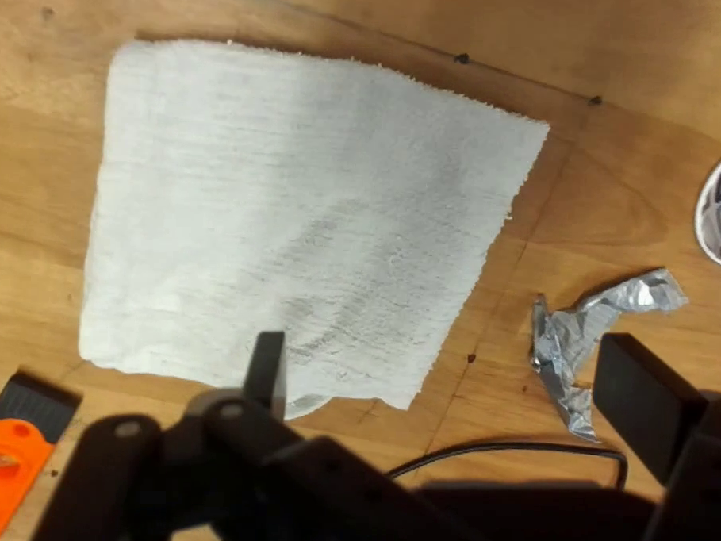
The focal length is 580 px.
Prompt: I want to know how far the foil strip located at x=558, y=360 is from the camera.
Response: 34.8 cm, roughly.

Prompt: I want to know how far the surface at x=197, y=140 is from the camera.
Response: 26.3 cm, roughly.

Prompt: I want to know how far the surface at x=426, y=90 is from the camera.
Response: 26.6 cm, roughly.

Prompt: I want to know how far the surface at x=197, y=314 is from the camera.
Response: 30.6 cm, roughly.

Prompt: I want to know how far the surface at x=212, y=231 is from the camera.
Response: 28.4 cm, roughly.

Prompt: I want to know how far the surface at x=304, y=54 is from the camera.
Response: 26.1 cm, roughly.

